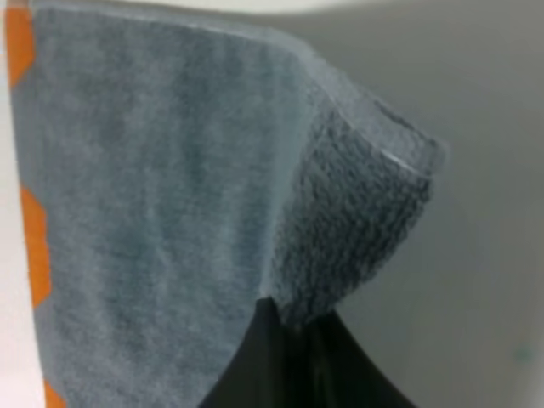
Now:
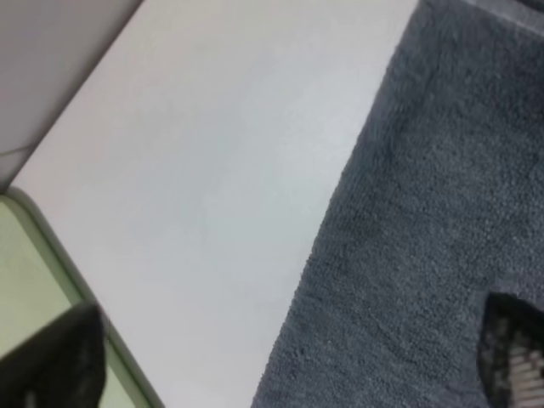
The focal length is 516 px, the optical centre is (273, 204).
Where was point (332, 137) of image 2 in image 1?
out of view
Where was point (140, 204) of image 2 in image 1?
out of view
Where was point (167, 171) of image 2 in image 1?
out of view
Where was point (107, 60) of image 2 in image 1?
out of view
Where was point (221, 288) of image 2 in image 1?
out of view
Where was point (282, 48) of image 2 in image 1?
out of view
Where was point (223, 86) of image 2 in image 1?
out of view
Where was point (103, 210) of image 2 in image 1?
out of view
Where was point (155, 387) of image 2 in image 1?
out of view
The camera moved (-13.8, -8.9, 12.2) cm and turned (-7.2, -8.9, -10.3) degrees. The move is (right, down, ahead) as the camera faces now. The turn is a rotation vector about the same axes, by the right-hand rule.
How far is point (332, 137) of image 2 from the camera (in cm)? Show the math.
Match in image 1: out of view, so can't triangulate
Estimated depth ≈ 21.8 cm
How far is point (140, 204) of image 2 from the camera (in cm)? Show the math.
Match in image 1: out of view, so can't triangulate
Estimated depth ≈ 29.5 cm
